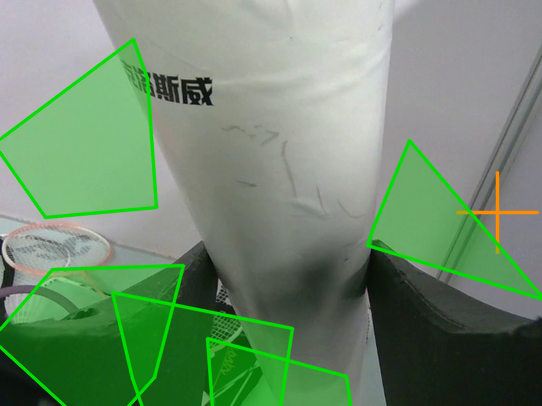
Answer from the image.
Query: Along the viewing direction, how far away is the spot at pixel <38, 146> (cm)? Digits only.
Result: 85.3
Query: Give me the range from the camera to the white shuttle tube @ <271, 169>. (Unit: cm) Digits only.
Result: 7.6
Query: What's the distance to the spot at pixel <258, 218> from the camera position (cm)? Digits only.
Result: 8.7
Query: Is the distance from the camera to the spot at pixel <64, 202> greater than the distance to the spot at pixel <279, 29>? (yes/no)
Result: yes
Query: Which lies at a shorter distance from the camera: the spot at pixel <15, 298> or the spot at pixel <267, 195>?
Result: spot at pixel <267, 195>
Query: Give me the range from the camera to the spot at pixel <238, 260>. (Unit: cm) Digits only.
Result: 10.3
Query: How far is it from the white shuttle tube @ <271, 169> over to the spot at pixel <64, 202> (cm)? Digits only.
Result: 96.7
